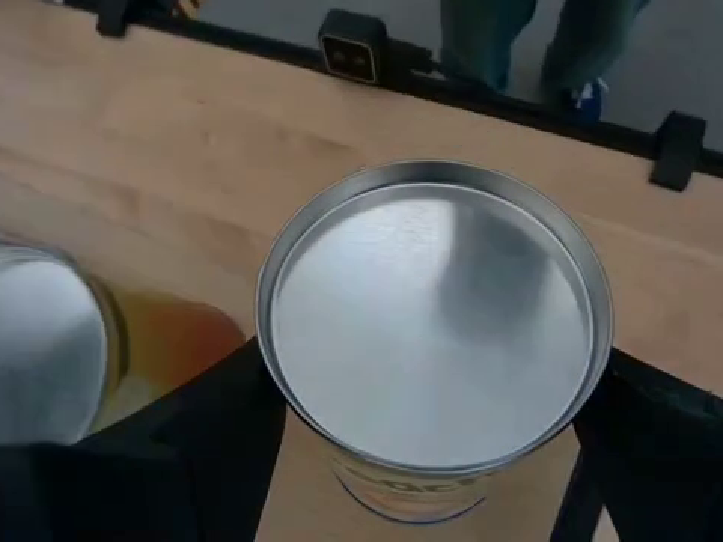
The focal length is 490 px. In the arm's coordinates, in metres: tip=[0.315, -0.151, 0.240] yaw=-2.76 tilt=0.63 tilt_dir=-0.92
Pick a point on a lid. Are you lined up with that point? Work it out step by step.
Lid: at (434, 327)
Where the gripper would land, going straight down: (438, 360)
Error right in the picture ≈ 0.001 m
Error up in the picture ≈ 0.005 m
Picture right, in the arm's axes = (cos(yaw), sin(yaw)) = (cos(-2.76), sin(-2.76)) = (-0.928, -0.372)
Picture up, in the arm's axes = (-sin(yaw), cos(yaw)) = (0.372, -0.928)
Move = error right × picture right + error up × picture up = 0.001 × (-0.928, -0.372) + 0.005 × (0.372, -0.928) = (0.001, -0.005) m
Goal = tip + move = (0.315, -0.151) + (0.001, -0.005) = (0.316, -0.156) m
Length of the move = √(0.001² + (-0.005)²) = 0.005 m
Lined up (within 0.02 m)? 0.005 < 0.02, so yes
